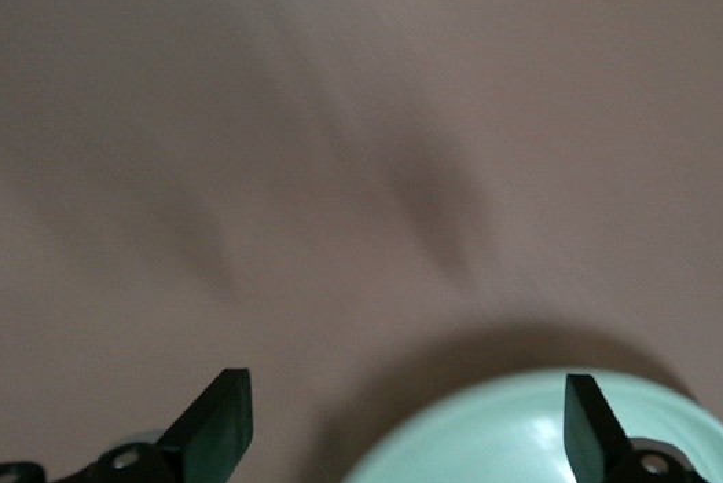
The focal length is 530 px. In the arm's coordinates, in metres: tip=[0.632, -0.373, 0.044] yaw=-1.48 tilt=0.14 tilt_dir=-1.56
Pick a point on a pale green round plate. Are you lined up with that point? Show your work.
Pale green round plate: pixel (483, 456)
Going straight down, the gripper lands at: (400, 341)
Gap right in the image ≈ 0.031 m
Gap up in the image ≈ -0.048 m
Image right, in the arm's axes = (cos(yaw), sin(yaw)) = (cos(-1.48), sin(-1.48)) = (0.091, -0.996)
Image up, in the arm's axes = (-sin(yaw), cos(yaw)) = (0.996, 0.091)
Move = gap right × image right + gap up × image up = 0.031 × (0.091, -0.996) + (-0.048) × (0.996, 0.091) = (-0.045, -0.035) m
Goal = tip + move = (0.632, -0.373) + (-0.045, -0.035) = (0.587, -0.408) m
Distance to move = √((-0.045)² + (-0.035)²) = 0.057 m
Lined up (within 0.02 m)? 0.057 ≥ 0.02, so no
